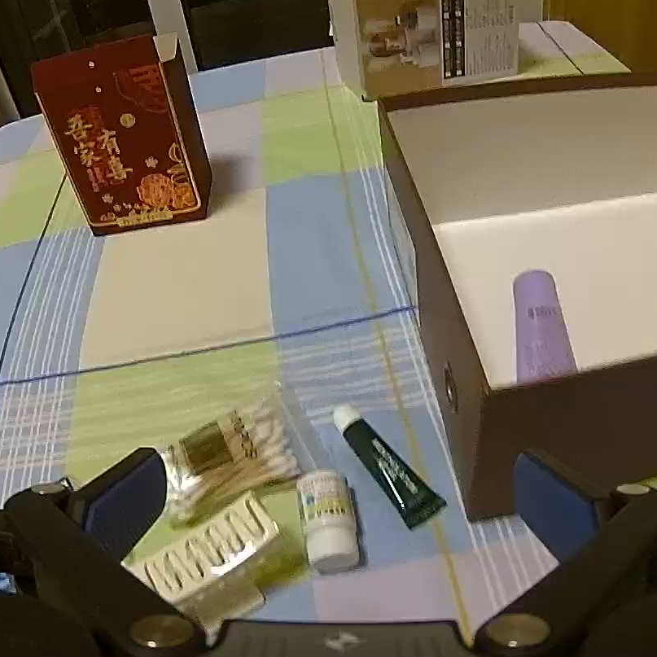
<question>Which way, left or right in the camera's view, would the purple tube at (542, 324) move if kicked on the side turned toward the blister strip? Format: JSON</question>
<answer>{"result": "right"}</answer>
<question>From the camera's view, which side of the purple tube at (542, 324) should I push, right or left, to slide it toward the blister strip? Format: JSON</question>
<answer>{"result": "right"}</answer>
<question>Were the photo reflected across its horizontal midline, where would the red printed carton at (127, 137) end up, right or left? Format: JSON</question>
<answer>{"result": "left"}</answer>
<question>Suppose you stand behind the camera facing the same way. Which shoulder, left or right, is the red printed carton at (127, 137) farther from? Format: JSON</question>
<answer>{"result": "right"}</answer>
